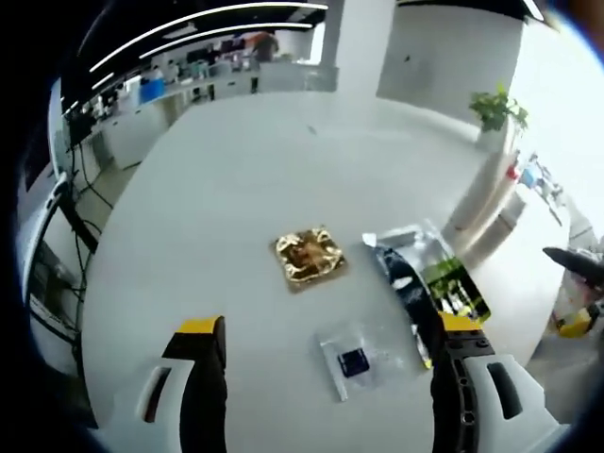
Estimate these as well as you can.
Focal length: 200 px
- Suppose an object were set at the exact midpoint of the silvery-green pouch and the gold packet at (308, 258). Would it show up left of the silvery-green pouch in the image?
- Yes
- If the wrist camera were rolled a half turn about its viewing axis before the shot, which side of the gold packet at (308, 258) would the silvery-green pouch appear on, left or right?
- Left
